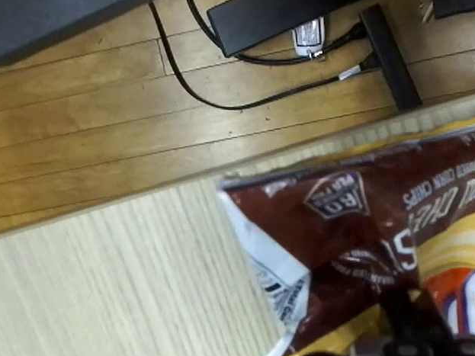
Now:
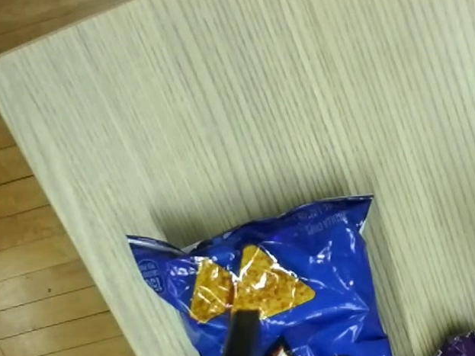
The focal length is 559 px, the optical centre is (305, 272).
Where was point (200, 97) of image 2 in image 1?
[142, 325]
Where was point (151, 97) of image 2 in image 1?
[86, 320]
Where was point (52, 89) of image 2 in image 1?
out of view
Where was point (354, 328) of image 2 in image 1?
out of view
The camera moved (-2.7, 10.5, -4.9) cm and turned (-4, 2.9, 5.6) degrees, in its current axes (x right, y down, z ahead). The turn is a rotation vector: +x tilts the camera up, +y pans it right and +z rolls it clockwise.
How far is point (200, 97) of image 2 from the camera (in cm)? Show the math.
Match in image 1: (142, 325)
Lens distortion: small
With the camera's turn undone = (142, 325) rotated by (4, -2.9, -5.6) degrees = (116, 304)
Parallax in y = 304 − 97 = 207 px
Pixels from centre = 304 − 272 = 32 px
Depth = (focal length × move down − pixels from centre × move ahead) / parallax = (559 × 10.5 − 32 × (-4.9)) / 207 = (5869.5 − (-156.8)) / 207 = 6026.3 / 207 = 29.1 cm
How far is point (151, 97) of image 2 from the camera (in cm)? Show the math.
Match in image 1: (86, 320)
Lens distortion: small
With the camera's turn undone = (86, 320) rotated by (4, -2.9, -5.6) degrees = (58, 304)
Parallax in y = 304 − 97 = 207 px
Pixels from centre = 304 − 272 = 32 px
Depth = (focal length × move down − pixels from centre × move ahead) / parallax = (559 × 10.5 − 32 × (-4.9)) / 207 = (5869.5 − (-156.8)) / 207 = 6026.3 / 207 = 29.1 cm
